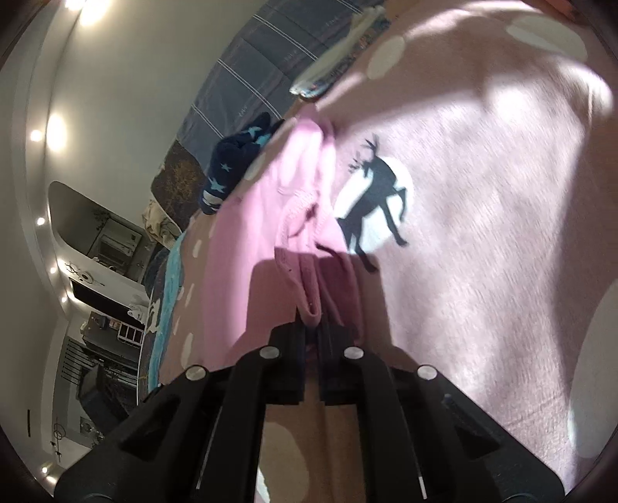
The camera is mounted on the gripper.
Point <222, 75> closer than point <324, 271>? (Y/N)
N
depth check: point <451, 127> vs the pink garment at <247, 232>, which is farther
Reply in plain English.
The pink garment at <247, 232>, it's more distant.
Is point <440, 309> nearer than 19 centimeters to the camera or not? (Y/N)
Y
What distance is there between the pink garment at <247, 232> and point <115, 206>? Reply in plain English.
About 218.8 centimeters.
